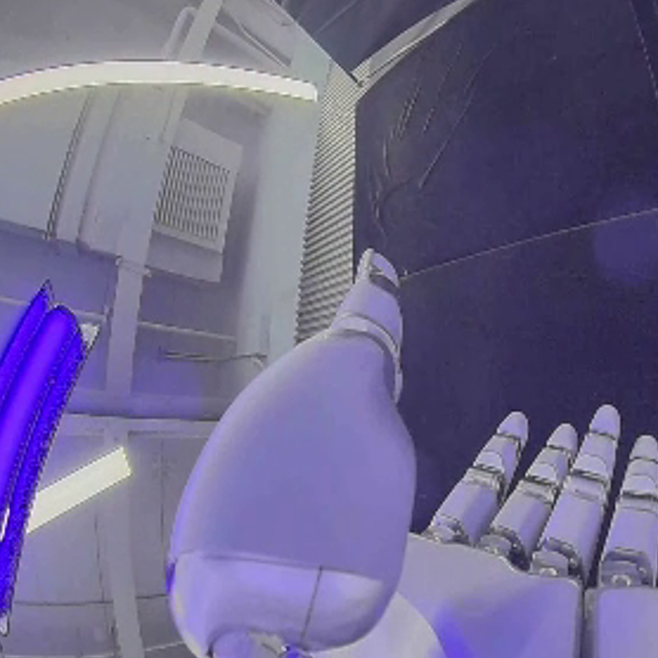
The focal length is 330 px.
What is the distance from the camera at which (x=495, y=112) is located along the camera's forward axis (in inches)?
29.99

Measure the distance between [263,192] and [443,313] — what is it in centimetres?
186.3

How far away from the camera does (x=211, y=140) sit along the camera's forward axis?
2.240 m

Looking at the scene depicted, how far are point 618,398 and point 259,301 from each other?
1937 mm

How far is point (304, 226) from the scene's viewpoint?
1.737 meters

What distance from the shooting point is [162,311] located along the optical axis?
205.4cm

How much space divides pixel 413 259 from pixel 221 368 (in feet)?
5.390

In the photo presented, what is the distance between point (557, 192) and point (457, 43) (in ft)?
2.120

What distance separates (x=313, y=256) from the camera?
158.8cm

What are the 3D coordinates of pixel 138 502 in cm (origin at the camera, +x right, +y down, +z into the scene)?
(-118.2, 78.6, 170.9)

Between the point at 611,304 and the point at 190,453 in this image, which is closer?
the point at 611,304

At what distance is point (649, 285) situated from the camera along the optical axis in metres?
0.399

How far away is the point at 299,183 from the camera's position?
1.847m

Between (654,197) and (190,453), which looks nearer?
(654,197)

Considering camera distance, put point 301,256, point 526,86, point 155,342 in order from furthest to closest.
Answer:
point 155,342, point 301,256, point 526,86

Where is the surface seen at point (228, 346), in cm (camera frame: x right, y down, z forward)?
(-70.8, 9.2, 225.8)

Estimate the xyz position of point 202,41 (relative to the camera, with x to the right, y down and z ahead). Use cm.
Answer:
(-87.5, -143.0, 174.3)

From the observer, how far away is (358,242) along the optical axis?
4.114 feet

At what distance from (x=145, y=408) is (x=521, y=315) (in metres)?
1.898

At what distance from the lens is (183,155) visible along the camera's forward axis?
2127mm

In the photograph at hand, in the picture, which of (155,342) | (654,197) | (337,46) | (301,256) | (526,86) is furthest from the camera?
(155,342)

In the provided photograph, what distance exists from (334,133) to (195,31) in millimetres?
1247

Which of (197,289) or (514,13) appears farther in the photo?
(197,289)
